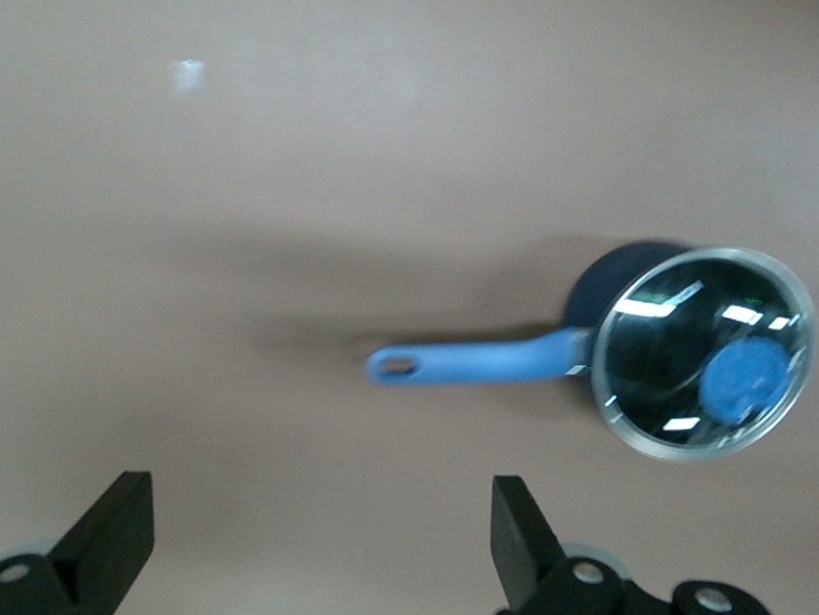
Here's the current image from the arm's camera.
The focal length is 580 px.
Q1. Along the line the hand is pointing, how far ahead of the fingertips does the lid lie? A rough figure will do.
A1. 28 centimeters

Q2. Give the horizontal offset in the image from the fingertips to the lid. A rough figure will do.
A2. right by 28 centimeters

